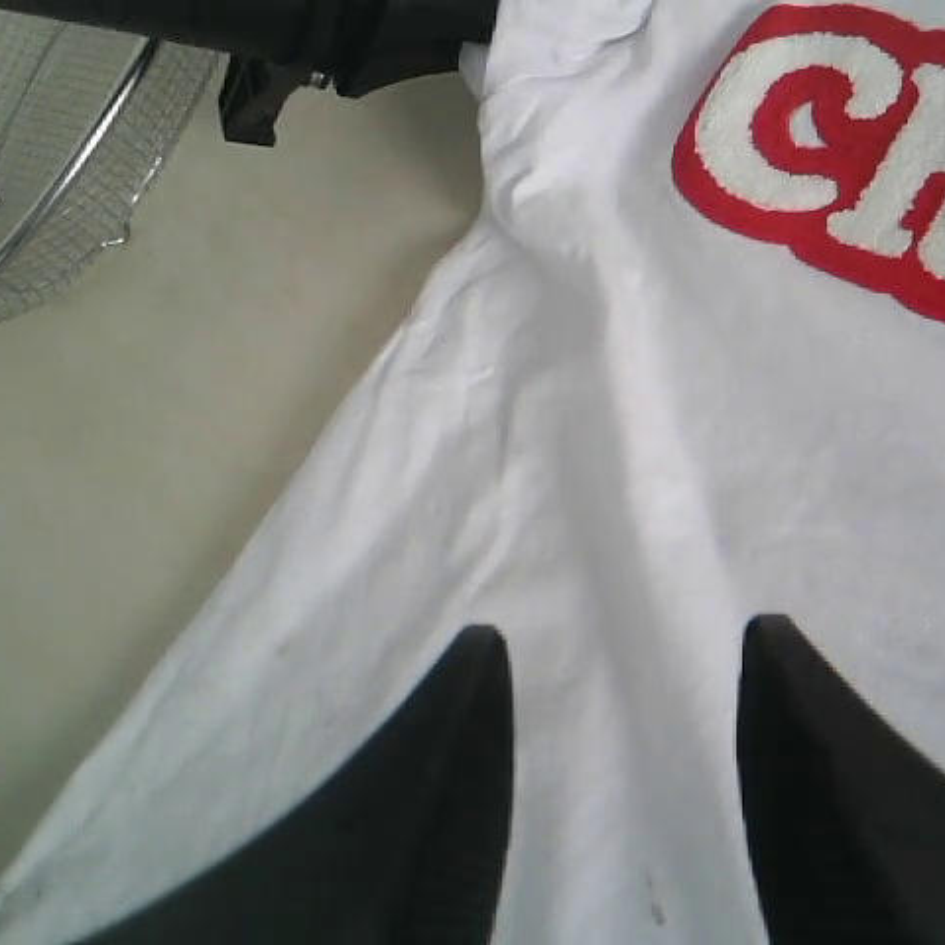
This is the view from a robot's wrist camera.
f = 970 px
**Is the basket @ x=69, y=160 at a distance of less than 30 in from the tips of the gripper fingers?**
Yep.

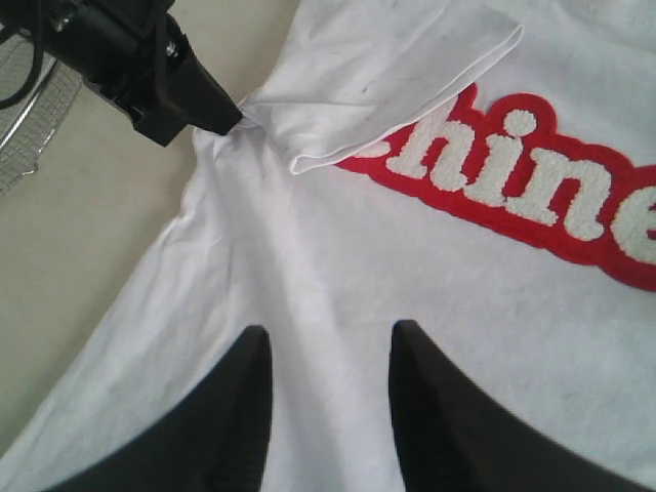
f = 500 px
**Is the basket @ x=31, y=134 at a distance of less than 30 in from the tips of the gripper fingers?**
Yep.

